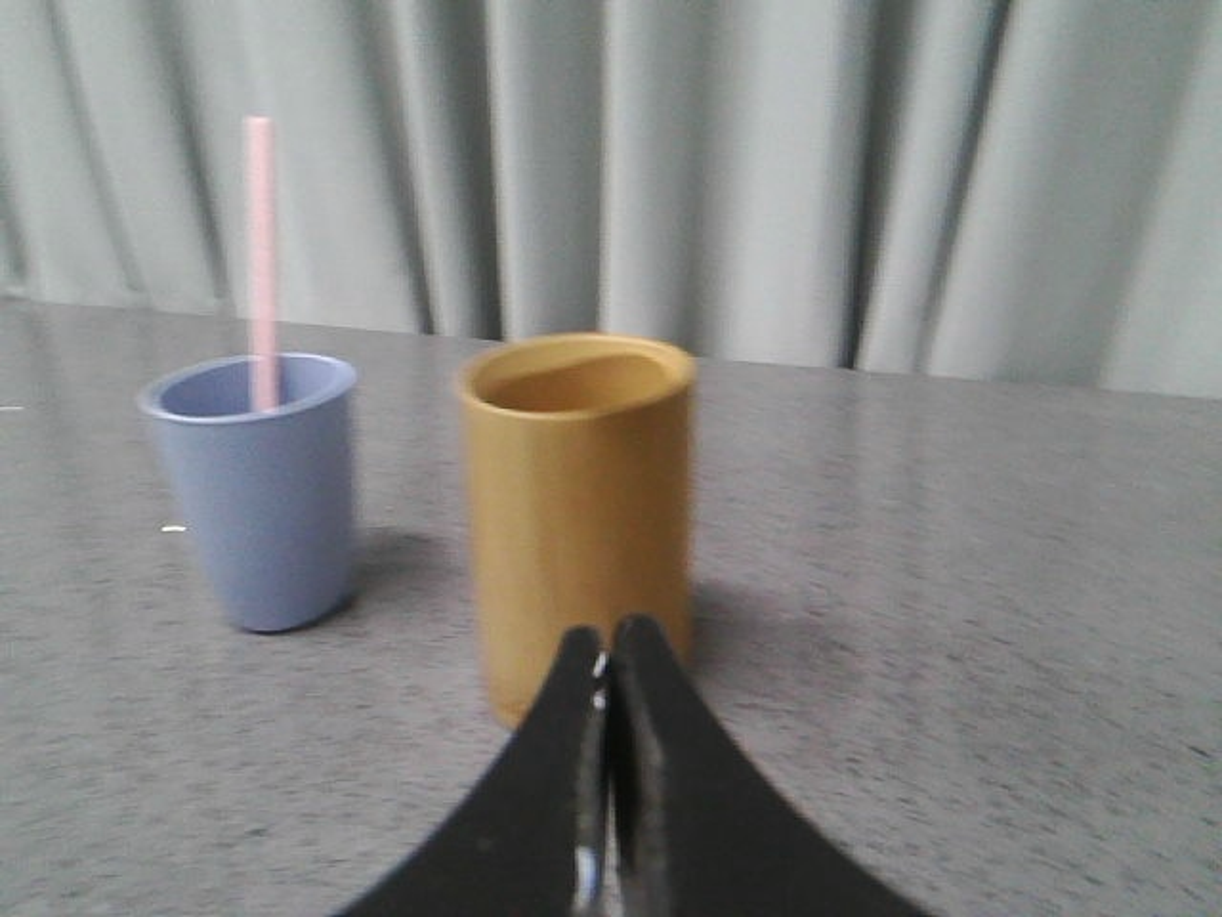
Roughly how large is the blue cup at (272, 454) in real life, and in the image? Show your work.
Real span ≈ 11.8 cm
Opposite edges: (234, 357), (333, 608)
Span in pixels = √((333 - 234)² + (608 - 357)²) = 270 px
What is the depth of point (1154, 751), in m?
0.32
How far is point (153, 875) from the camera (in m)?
0.29
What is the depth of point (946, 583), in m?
0.42
